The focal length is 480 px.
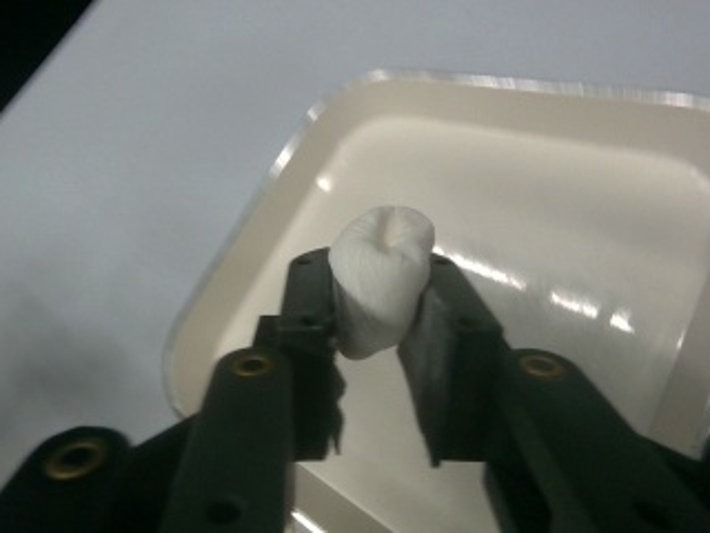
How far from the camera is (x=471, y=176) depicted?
0.176 meters

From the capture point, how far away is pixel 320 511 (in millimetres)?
133

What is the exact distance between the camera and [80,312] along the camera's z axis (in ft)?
0.742

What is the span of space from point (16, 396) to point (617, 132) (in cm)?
27.0

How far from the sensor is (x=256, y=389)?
0.064m

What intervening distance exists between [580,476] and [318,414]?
3.9cm

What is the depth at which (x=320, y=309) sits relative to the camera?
0.267ft

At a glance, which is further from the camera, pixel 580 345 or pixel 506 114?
pixel 506 114

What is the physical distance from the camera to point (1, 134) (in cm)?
36.2

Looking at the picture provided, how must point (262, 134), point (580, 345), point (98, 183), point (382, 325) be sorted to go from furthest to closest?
point (98, 183) > point (262, 134) > point (580, 345) > point (382, 325)

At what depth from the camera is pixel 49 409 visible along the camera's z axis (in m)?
0.205

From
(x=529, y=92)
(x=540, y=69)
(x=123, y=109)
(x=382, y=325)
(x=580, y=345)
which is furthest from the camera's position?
(x=123, y=109)

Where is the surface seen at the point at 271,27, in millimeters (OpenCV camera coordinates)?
(-48, -138, 275)

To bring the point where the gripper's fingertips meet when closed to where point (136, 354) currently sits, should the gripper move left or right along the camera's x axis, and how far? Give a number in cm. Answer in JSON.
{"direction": "left", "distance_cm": 9.4}

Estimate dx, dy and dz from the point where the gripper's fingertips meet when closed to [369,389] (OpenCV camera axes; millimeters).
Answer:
(4, 33, 41)

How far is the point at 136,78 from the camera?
312 mm

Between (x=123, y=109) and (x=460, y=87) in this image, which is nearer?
(x=460, y=87)

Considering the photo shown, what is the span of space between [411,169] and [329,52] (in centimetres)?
9.6

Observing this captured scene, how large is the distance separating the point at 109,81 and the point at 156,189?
138mm

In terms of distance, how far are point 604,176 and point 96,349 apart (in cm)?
21.3

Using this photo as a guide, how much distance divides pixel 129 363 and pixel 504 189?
0.165 meters

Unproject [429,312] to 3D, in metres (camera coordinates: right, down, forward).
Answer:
(0.013, 0.008, 0.088)

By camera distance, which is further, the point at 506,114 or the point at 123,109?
the point at 123,109

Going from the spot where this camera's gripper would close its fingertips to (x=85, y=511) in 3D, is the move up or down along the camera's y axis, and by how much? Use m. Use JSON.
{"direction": "down", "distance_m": 0.019}

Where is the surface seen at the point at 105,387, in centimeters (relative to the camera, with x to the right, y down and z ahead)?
(-10.7, 5.2, 19.8)

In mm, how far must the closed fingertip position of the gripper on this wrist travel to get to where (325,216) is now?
86

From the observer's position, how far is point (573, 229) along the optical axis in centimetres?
15.3
